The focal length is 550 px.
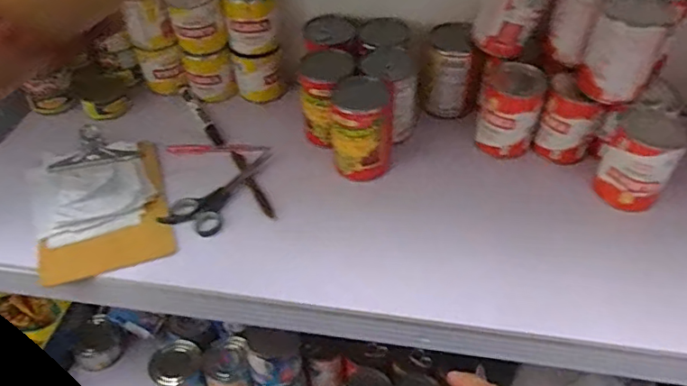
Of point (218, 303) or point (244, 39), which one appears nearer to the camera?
point (218, 303)

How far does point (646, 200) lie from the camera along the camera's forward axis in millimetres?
641

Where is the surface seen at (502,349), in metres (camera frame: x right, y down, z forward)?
(0.166, 0.164, 0.572)

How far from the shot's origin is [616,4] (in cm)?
62.1

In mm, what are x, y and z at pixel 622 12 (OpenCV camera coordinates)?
(317, -206, 623)

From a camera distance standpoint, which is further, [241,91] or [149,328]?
[149,328]

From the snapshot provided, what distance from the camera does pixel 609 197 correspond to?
0.661m

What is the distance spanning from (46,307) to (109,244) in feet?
1.428

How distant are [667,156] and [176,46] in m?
0.641

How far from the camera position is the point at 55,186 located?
2.128 feet

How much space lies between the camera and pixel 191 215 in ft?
2.146

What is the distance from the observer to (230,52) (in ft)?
2.508

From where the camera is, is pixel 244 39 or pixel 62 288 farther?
pixel 244 39

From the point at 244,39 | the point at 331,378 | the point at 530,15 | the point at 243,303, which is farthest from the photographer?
the point at 331,378

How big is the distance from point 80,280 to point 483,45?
55.3 cm

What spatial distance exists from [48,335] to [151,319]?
6.40 inches

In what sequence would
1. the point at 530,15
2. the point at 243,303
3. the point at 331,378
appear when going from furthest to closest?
the point at 331,378 → the point at 530,15 → the point at 243,303

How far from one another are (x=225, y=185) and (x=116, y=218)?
0.432 feet

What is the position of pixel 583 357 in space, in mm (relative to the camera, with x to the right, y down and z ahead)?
(244, 167, 555)

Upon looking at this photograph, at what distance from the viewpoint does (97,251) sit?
61.2 centimetres

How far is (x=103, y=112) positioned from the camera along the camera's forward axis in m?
0.782

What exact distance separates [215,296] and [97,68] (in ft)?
1.407

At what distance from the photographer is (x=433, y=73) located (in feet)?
2.424
